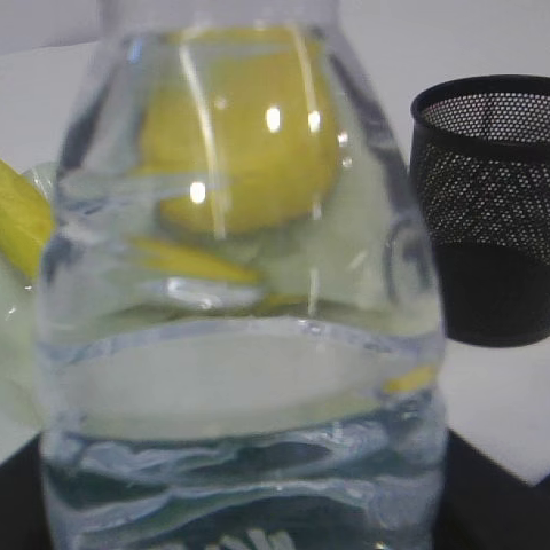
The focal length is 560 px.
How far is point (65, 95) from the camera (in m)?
0.652
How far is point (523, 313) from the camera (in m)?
0.268
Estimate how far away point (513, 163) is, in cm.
22.4
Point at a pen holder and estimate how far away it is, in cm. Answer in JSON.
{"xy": [510, 206], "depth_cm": 23.9}
